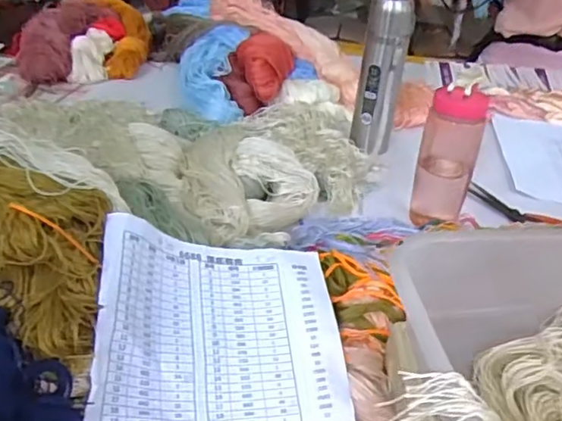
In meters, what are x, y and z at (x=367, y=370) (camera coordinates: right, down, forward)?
(0.071, 0.132, 0.489)

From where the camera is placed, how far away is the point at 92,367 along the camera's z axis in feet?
1.307

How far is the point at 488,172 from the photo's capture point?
2.951 ft

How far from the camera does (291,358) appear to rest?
0.479 meters

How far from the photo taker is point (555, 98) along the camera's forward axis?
1.124 meters

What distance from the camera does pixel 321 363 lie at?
0.477 meters

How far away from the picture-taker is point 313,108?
3.139 feet

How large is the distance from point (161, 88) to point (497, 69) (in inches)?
29.21

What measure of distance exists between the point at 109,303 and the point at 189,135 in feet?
1.606

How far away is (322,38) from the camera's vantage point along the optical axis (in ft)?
3.601

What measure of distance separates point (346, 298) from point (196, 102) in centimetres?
49.8

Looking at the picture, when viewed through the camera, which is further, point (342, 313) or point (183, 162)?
point (183, 162)

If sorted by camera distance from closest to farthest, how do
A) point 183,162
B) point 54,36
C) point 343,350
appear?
point 343,350, point 183,162, point 54,36

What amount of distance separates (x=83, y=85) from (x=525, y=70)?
908mm

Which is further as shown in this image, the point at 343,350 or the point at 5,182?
the point at 343,350

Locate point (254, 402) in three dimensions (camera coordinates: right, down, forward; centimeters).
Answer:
(-2.0, 14.5, 45.1)

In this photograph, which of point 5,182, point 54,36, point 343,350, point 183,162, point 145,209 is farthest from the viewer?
point 54,36

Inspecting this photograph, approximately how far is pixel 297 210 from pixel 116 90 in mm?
489

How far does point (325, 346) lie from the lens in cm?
48.6

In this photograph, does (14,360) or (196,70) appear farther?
(196,70)

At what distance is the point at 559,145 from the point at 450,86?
1.428 ft

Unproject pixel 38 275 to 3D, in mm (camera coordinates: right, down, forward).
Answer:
(-160, 43, 399)

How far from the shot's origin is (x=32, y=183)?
1.414 ft
